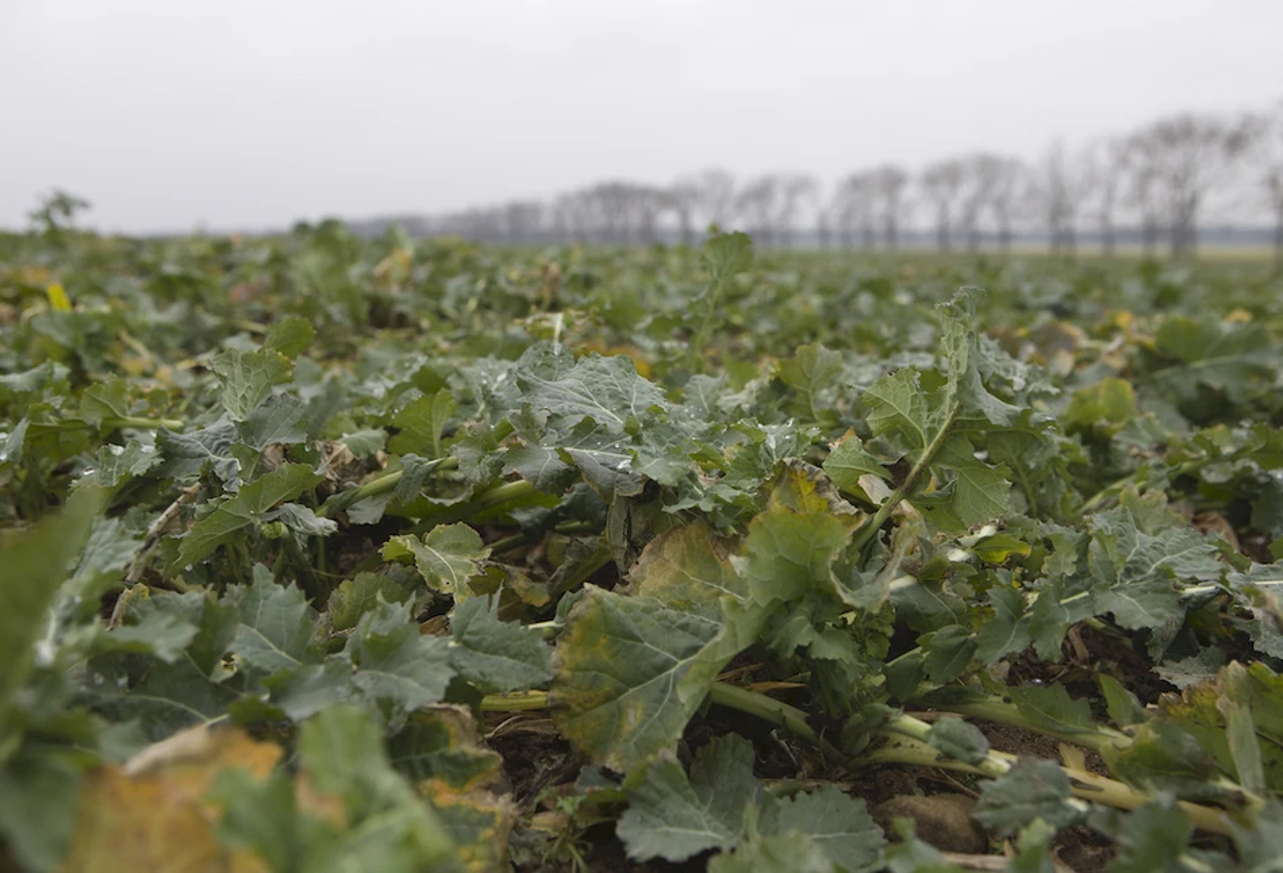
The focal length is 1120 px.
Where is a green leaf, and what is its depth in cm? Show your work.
Pixel: (636, 672)
Endpoints: (554, 720), (752, 612)
Size in pixels = √((752 − 554)² + (720 − 612)²) = 226 px
Real size ≈ 9.6 cm
Distance from the camera = focal length × real size ÷ size in pixels = 1120 × 9.6 ÷ 226 = 47.6 cm
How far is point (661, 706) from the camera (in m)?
0.477
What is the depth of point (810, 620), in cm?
47.9
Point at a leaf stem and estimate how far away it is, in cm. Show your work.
Pixel: (1003, 762)
Endpoints: (876, 733), (1230, 822)
Size in pixels = √((1230 − 876)² + (822 − 733)²) = 365 px
Real size ≈ 15.1 cm
Distance from the camera = focal length × real size ÷ size in pixels = 1120 × 15.1 ÷ 365 = 46.3 cm
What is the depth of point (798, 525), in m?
0.465
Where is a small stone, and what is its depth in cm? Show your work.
Pixel: (937, 820)
Endpoints: (878, 804), (987, 837)
Size in pixels = √((987 − 878)² + (837 − 804)²) = 114 px
Real size ≈ 4.9 cm
Distance from the camera = focal length × real size ÷ size in pixels = 1120 × 4.9 ÷ 114 = 48.1 cm
